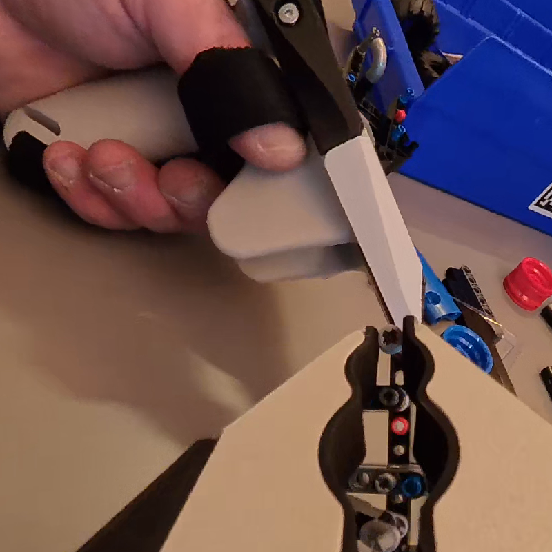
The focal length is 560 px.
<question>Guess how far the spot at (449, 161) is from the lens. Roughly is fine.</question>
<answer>38 centimetres</answer>
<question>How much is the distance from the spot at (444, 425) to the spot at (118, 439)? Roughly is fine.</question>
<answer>13 centimetres</answer>
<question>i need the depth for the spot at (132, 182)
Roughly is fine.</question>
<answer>21 centimetres</answer>
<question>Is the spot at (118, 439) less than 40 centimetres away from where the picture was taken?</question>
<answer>Yes</answer>
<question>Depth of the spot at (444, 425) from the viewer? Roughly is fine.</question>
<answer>9 centimetres</answer>
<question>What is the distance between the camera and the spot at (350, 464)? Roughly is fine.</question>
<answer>10 centimetres</answer>
